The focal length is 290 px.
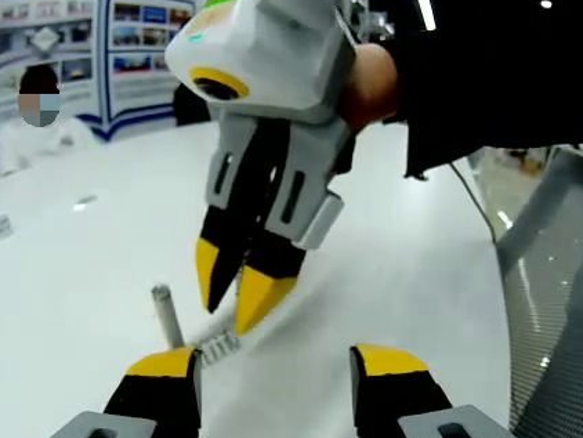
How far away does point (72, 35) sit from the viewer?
4.271 feet

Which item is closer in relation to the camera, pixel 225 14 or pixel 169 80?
pixel 225 14

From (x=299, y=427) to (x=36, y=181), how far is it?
2.504ft

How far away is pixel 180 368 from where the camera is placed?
8.6 cm

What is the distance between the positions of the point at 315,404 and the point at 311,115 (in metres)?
0.16

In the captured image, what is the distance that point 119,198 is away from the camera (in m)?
0.43

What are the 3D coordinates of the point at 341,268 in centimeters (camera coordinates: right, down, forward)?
(4.9, 4.8, 27.8)

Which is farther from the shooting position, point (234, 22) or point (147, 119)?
point (147, 119)

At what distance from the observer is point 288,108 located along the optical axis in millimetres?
129

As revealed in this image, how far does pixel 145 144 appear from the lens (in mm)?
847

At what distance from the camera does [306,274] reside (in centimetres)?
26.9

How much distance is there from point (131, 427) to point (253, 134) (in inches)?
5.87

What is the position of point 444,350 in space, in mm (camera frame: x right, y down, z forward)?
(115, 98, 182)

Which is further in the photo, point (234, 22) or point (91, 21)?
point (91, 21)

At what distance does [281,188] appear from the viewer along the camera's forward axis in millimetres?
148

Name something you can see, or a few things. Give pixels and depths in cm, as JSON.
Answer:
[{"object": "pin", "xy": [163, 312], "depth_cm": 15.0}, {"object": "spring", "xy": [221, 347], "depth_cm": 18.4}]

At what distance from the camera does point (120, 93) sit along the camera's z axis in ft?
6.03

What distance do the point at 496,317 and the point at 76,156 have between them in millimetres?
1063
